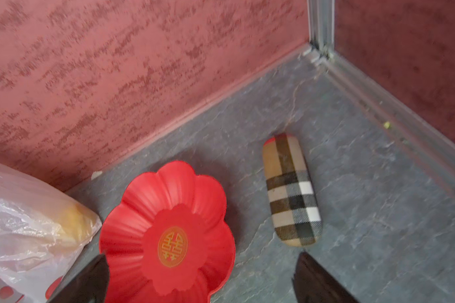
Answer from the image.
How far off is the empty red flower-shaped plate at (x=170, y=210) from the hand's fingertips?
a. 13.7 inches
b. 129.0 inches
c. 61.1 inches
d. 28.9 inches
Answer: a
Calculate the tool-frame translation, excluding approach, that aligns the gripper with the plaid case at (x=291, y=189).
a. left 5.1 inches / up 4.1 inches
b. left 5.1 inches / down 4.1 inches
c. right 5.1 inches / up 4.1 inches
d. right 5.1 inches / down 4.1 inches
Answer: d
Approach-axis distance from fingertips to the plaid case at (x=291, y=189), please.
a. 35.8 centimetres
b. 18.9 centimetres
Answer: b
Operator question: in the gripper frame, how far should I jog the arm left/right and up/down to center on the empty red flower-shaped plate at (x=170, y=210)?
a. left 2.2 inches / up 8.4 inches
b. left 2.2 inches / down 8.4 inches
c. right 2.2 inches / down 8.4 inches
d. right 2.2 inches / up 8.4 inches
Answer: b
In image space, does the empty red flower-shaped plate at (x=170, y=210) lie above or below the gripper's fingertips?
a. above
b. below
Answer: a
